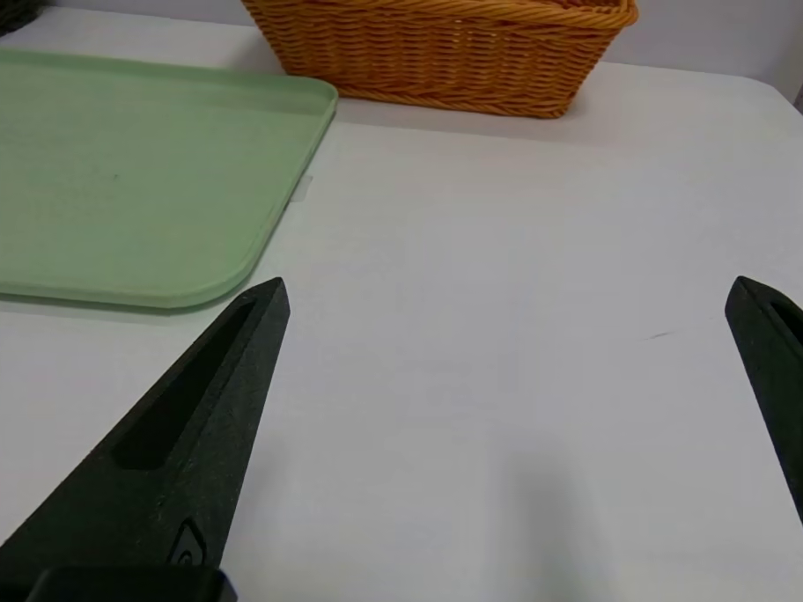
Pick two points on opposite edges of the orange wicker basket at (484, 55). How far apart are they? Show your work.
Physical size ≈ 23.5 cm
Edges: (279, 58), (598, 58)
Apparent size = 598 − 279 = 319 px
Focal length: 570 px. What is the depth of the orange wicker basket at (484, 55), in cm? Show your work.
Depth = focal length × physical size / apparent size = 570 × 23.5 / 319 = 42.0 cm
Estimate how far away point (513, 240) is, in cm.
32.0
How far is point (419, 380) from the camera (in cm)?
23.9
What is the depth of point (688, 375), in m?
0.256
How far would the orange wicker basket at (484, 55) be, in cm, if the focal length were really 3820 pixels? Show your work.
Depth = focal length × physical size / apparent size = 3820 × 23.5 / 319 = 281.4 cm
